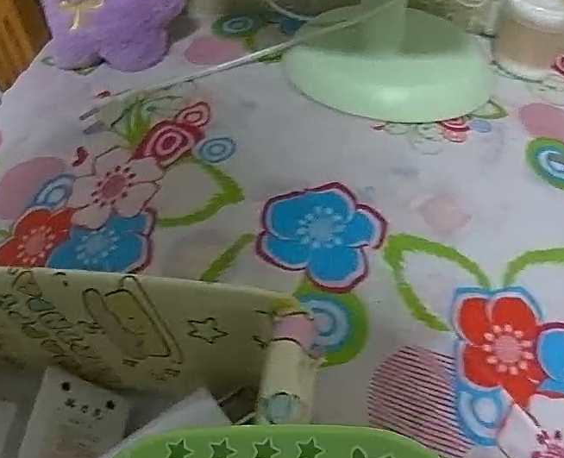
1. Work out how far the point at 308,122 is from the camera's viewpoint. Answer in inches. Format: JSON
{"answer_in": 15.3}
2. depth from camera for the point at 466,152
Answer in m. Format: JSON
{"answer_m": 0.363}
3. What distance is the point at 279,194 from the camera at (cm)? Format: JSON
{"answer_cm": 34.0}
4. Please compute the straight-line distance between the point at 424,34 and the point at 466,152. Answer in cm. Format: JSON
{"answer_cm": 13.4}
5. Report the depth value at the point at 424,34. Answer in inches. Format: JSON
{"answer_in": 17.0}
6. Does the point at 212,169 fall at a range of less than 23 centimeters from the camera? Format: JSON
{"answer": false}
